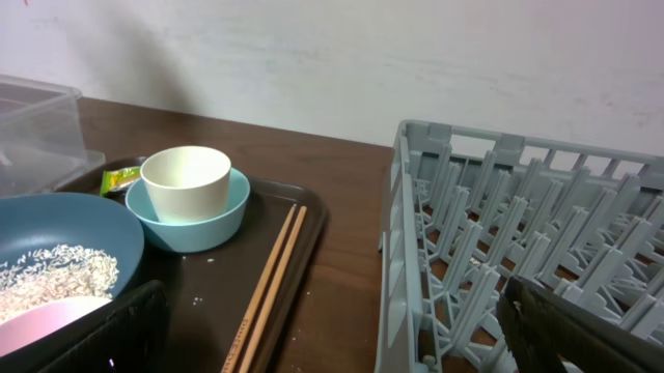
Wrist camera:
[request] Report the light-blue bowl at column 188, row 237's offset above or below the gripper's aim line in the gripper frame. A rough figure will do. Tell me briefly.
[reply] Move 10 centimetres down.
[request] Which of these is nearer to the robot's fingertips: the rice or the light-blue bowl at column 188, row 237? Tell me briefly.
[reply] The light-blue bowl is nearest.
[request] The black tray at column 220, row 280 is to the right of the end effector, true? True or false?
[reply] False.
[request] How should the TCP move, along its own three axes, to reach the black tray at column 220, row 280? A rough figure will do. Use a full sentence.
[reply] The gripper should go 10 centimetres left, 14 centimetres down and 17 centimetres forward.
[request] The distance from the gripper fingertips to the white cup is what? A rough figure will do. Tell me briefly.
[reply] Looks like 28 centimetres.
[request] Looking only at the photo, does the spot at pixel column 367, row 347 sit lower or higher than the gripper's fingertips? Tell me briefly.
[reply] The spot at pixel column 367, row 347 is lower in the photo.
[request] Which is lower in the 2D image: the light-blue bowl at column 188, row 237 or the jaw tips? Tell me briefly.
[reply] The jaw tips are lower in the 2D image.
